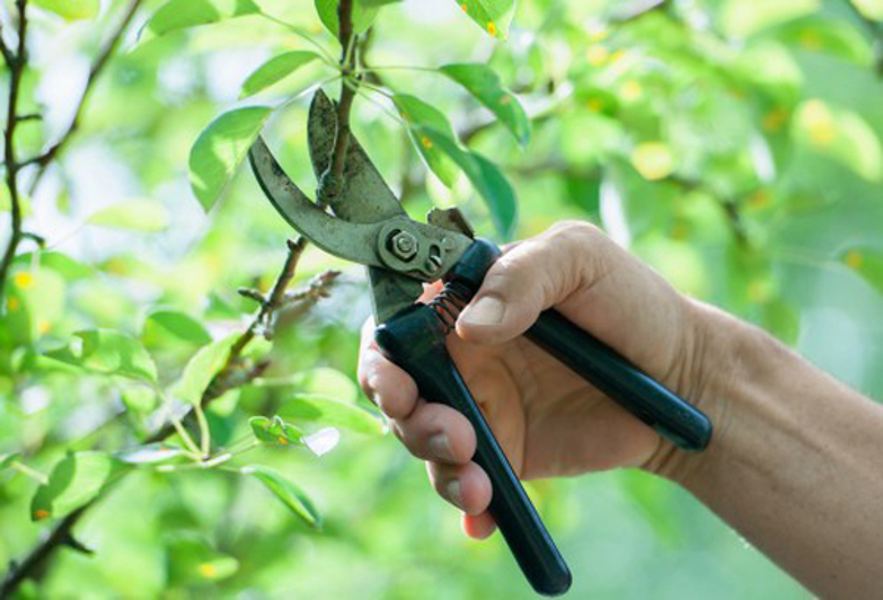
How do the black handle seen at (452, 390) and the surface at (533, 465) compare, which is closer to the camera?
1: the surface at (533, 465) 2: the black handle seen at (452, 390)
Answer: 2: the black handle seen at (452, 390)
Say whether the pruning shears is located less than 10 in from the camera that shot this.
1: Yes 2: No
Answer: 2: No
Is the curved blade seen at (334, 234) out past 40 in from the camera?
1: No 2: Yes
Answer: 1: No
the depth at the surface at (579, 265)?
1: 124.9 in 2: 58.4 in 3: 27.3 in
Answer: 3: 27.3 in
